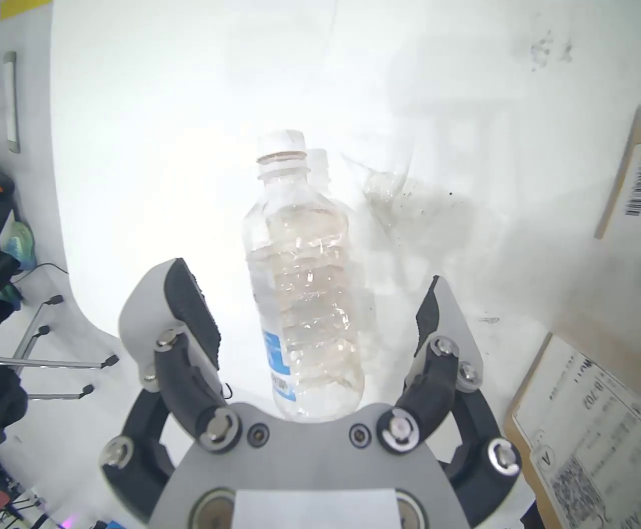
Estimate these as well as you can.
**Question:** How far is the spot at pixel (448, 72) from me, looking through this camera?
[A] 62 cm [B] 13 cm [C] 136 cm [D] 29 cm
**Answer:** [B] 13 cm

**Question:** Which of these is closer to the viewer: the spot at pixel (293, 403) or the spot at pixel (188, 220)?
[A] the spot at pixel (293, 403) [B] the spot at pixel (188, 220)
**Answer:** [A] the spot at pixel (293, 403)

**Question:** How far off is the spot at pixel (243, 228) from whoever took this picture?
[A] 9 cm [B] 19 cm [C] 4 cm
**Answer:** [B] 19 cm

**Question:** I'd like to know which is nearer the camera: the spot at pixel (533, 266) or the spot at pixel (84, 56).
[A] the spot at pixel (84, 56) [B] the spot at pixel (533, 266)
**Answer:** [B] the spot at pixel (533, 266)

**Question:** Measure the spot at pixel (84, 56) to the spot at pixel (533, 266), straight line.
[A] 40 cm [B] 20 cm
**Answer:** [A] 40 cm

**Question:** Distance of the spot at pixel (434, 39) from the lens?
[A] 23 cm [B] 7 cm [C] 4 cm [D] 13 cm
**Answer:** [D] 13 cm

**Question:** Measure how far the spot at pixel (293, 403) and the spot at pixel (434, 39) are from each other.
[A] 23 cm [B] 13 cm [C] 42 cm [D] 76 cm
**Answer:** [A] 23 cm

